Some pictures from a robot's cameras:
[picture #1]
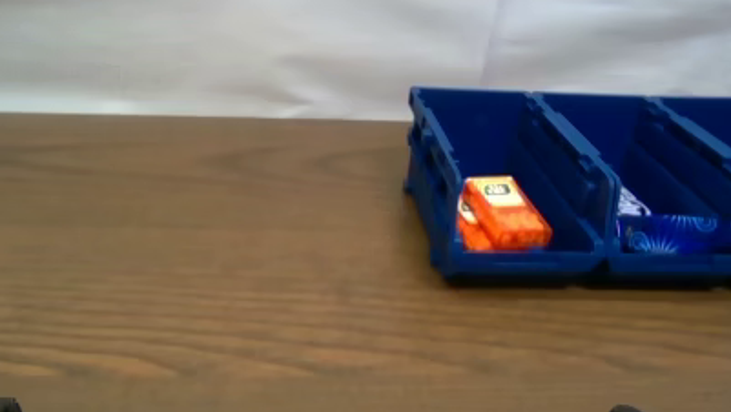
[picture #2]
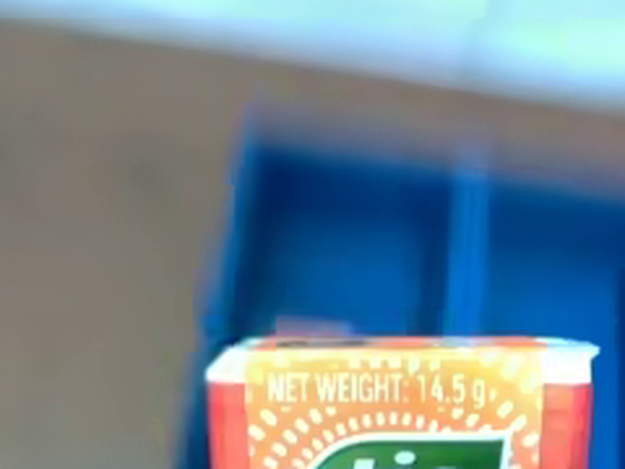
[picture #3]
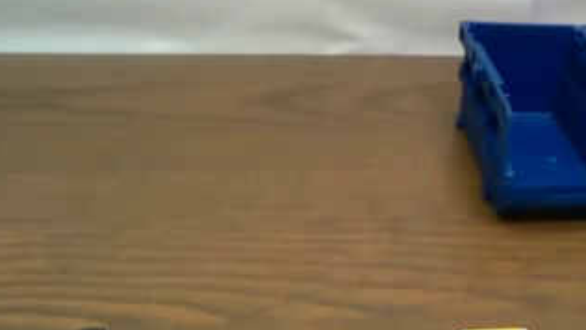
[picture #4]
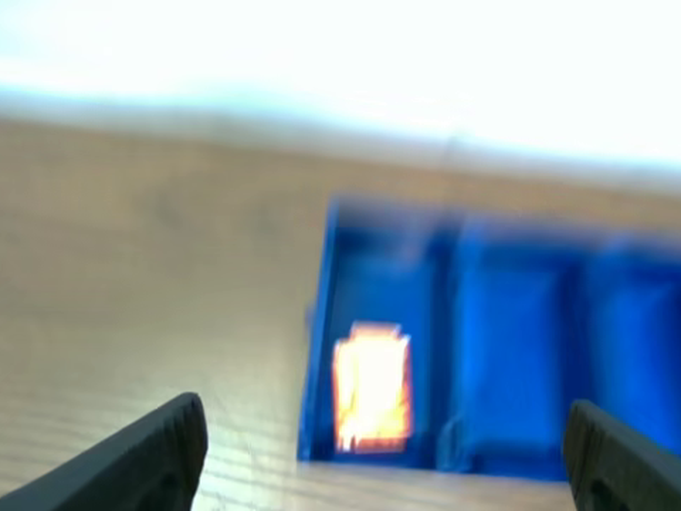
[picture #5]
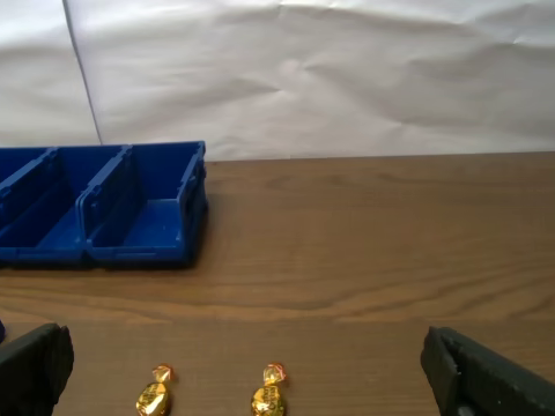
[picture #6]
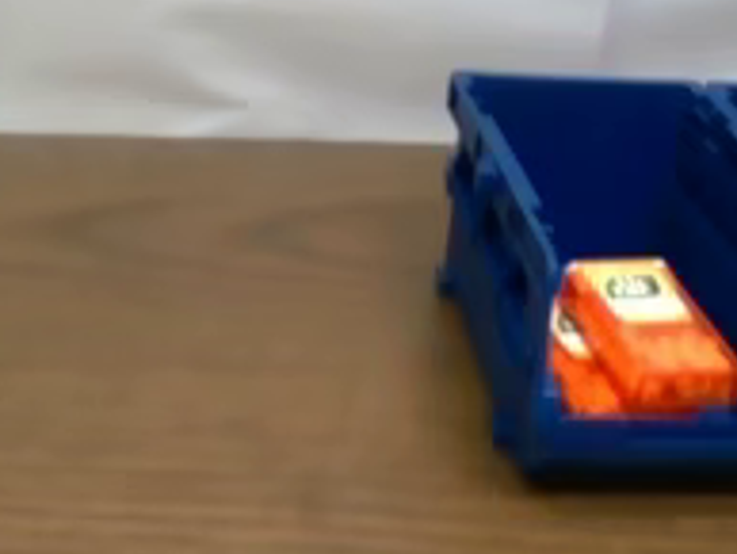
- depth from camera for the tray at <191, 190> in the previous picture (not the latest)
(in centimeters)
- Depth: 39.4 centimeters.
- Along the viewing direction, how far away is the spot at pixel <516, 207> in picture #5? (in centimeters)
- 48.1 centimeters or so.
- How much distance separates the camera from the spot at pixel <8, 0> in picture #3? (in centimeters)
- The depth is 61.3 centimeters.
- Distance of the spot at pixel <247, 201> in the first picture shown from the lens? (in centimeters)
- About 46.6 centimeters from the camera.
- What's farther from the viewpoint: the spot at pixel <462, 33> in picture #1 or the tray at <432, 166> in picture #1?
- The spot at pixel <462, 33> in picture #1, it's more distant.
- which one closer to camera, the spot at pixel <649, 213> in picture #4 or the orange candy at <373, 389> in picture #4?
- It's the orange candy at <373, 389> in picture #4.
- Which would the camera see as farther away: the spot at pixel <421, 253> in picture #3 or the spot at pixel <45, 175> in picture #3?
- The farther one is the spot at pixel <45, 175> in picture #3.
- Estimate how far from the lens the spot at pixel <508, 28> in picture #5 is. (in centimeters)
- Estimated at 52.4 centimeters.
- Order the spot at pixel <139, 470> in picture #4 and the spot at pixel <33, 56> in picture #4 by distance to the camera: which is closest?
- I'd say the spot at pixel <139, 470> in picture #4.
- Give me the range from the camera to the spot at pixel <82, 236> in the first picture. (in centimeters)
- The depth is 40.4 centimeters.
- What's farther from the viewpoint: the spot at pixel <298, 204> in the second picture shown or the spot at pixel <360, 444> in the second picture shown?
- The spot at pixel <298, 204> in the second picture shown, I'd say.
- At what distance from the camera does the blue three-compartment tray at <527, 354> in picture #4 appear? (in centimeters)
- Roughly 40.6 centimeters.
